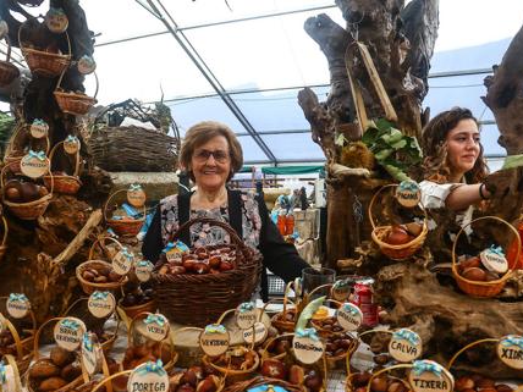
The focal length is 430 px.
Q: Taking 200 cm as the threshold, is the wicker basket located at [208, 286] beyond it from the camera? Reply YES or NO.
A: NO
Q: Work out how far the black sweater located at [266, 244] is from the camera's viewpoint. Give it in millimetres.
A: About 1499 mm.
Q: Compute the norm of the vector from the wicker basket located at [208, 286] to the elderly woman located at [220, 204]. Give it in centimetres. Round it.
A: Somewhere around 49 cm.
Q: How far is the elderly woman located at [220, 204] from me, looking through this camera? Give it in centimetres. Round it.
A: Somewhere near 145 cm.
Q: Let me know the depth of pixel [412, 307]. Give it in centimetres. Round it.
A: It's about 93 cm away.
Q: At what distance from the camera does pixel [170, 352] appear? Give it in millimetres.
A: It's roughly 964 mm from the lens.
